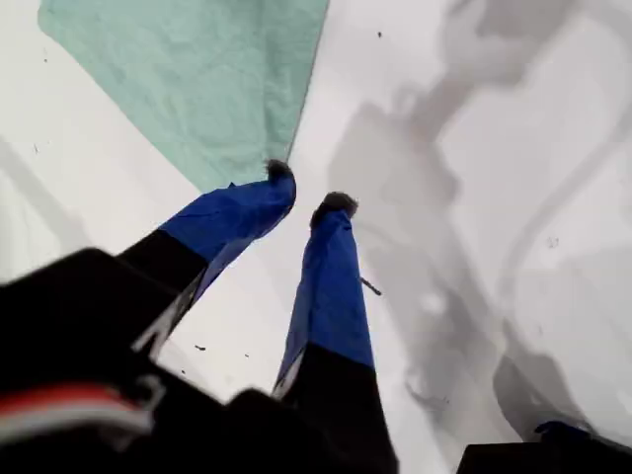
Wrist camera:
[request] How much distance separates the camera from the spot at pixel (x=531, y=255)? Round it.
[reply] approximately 0.22 m
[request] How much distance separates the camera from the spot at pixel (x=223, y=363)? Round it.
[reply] approximately 0.37 m
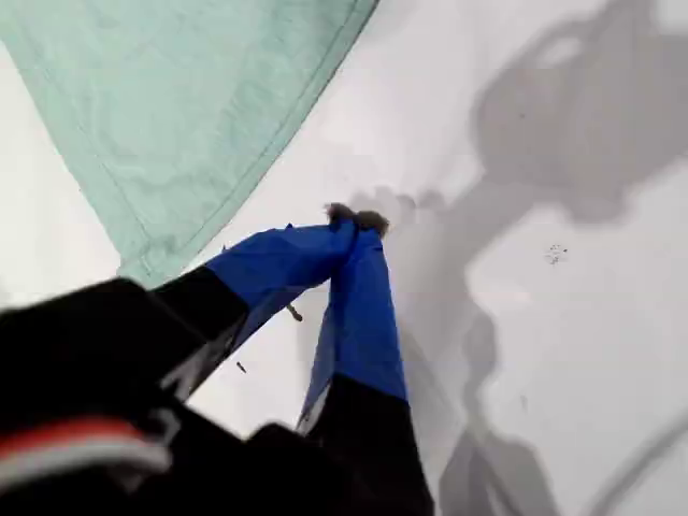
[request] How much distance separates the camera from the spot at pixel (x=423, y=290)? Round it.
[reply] approximately 0.17 m
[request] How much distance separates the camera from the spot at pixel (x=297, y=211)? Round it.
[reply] approximately 0.20 m
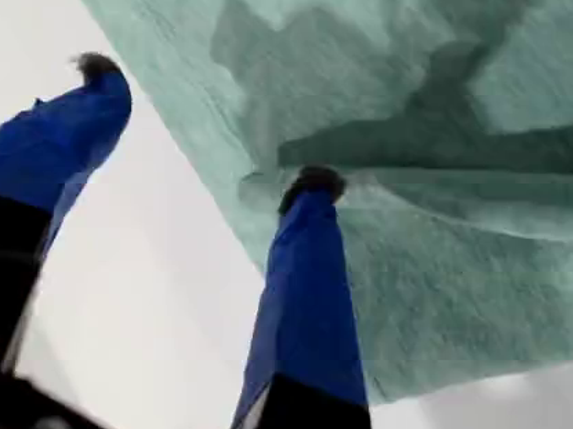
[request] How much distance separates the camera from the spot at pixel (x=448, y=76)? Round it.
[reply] approximately 0.15 m
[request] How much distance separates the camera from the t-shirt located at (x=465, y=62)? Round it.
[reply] approximately 0.15 m
